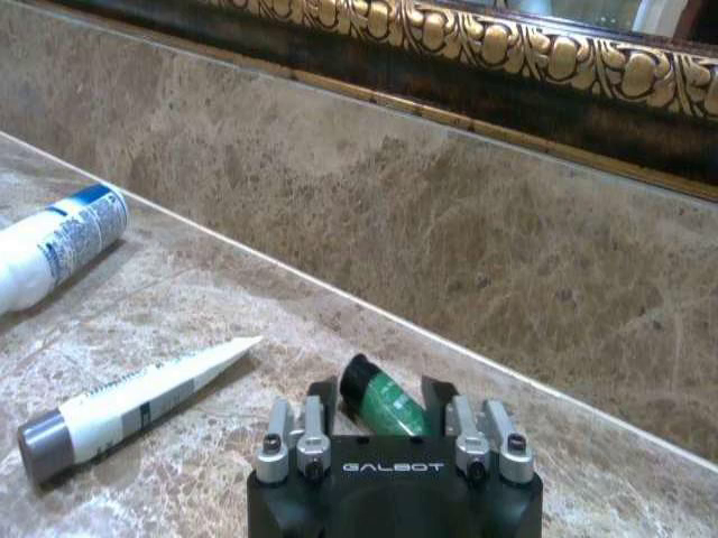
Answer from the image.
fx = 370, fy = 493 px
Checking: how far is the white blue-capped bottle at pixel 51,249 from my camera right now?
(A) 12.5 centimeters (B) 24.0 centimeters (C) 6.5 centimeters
B
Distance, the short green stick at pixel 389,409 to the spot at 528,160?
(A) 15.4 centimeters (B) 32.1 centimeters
A
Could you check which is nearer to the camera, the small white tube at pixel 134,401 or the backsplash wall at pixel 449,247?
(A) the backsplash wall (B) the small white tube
B
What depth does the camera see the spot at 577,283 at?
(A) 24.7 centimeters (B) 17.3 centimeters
A
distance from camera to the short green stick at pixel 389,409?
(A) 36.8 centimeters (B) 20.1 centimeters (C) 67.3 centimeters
B
